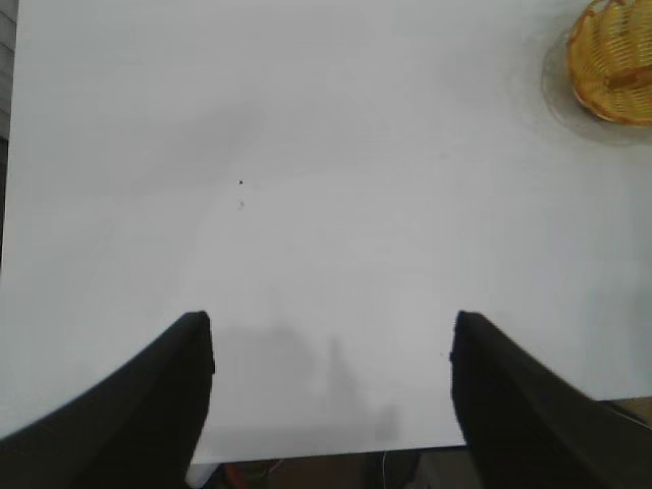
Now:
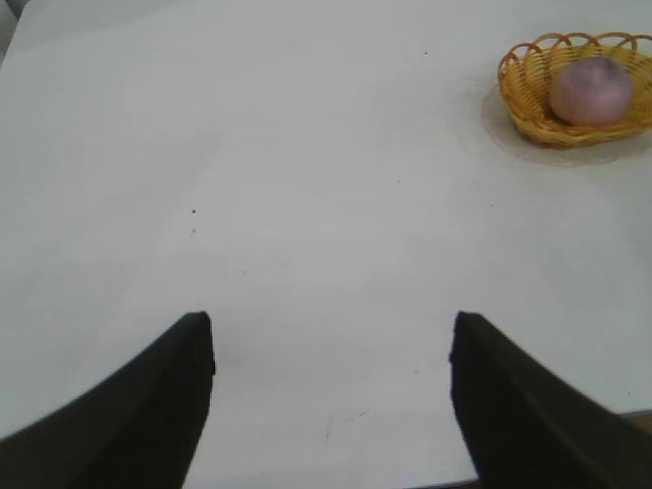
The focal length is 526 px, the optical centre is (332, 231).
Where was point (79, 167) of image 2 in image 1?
[129, 125]
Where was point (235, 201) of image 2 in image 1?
[283, 172]
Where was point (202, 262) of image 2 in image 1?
[255, 238]
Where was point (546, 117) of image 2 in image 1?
[611, 83]
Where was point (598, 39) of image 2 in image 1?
out of view
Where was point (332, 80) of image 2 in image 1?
[382, 19]
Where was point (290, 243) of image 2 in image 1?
[336, 223]
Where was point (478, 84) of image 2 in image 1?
[543, 29]
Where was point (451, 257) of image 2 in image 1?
[489, 246]
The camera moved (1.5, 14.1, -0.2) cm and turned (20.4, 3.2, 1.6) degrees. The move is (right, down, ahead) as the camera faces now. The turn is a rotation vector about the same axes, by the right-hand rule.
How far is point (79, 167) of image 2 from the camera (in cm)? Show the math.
Match in image 1: (129, 125)
Lens distortion: small
With the camera's turn undone = (129, 125) rotated by (-20.4, -3.2, -1.6) degrees = (95, 320)
Shift in y = 320 − 167 = 153 px
Pixels from centre = 320 − 231 = 89 px
Depth = (focal length × move down − pixels from centre × move ahead) ÷ shift = (526 × 14.1 − 89 × (-0.2)) ÷ 153 = (7416.6 − (-17.8)) ÷ 153 = 7434.4 ÷ 153 = 48.6 cm
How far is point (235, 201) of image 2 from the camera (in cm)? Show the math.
Match in image 1: (283, 172)
Lens distortion: small
With the camera's turn undone = (283, 172) rotated by (-20.4, -3.2, -1.6) degrees = (252, 364)
Shift in y = 364 − 201 = 163 px
Pixels from centre = 364 − 231 = 133 px
Depth = (focal length × move down − pixels from centre × move ahead) ÷ shift = (526 × 14.1 − 133 × (-0.2)) ÷ 163 = (7416.6 − (-26.6)) ÷ 163 = 7443.2 ÷ 163 = 45.7 cm
